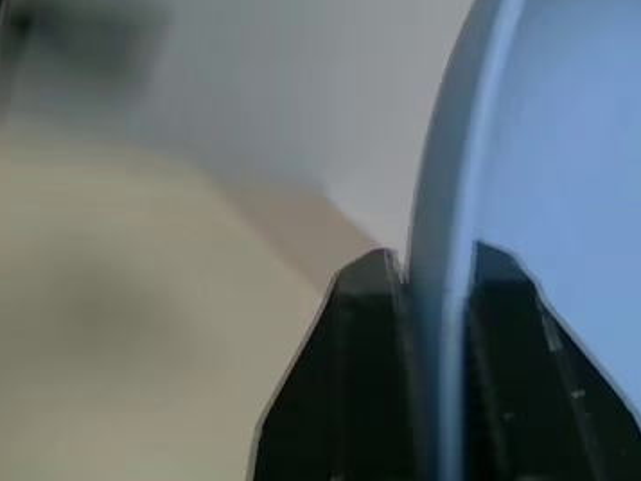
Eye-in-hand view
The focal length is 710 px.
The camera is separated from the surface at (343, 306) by 2.9 in.
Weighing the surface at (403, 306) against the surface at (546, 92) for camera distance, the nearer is the surface at (403, 306).
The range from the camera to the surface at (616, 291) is 5.5 in.
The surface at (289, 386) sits 2.6 in from the camera.
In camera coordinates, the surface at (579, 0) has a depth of 5.0 in.
